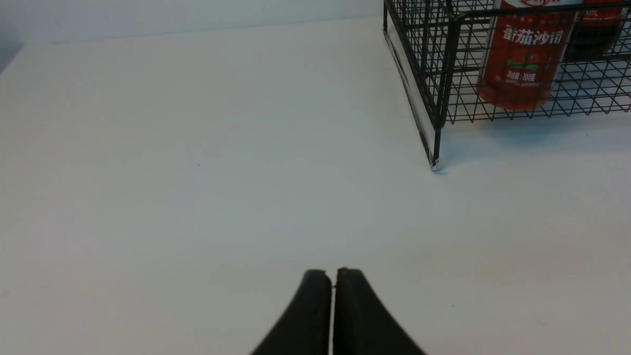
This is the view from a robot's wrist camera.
The picture puts the spot at pixel [169, 72] at a depth of 50 cm.
From the look of it, the spot at pixel [69, 73] is 50 cm from the camera.
Looking through the camera, the spot at pixel [583, 247] is about 30 cm away.
Of the spot at pixel [525, 317] and the spot at pixel [622, 82], the more distant from the viewpoint is the spot at pixel [622, 82].
A straight line from the spot at pixel [525, 317] to the spot at pixel [583, 247] would be 7 cm long.
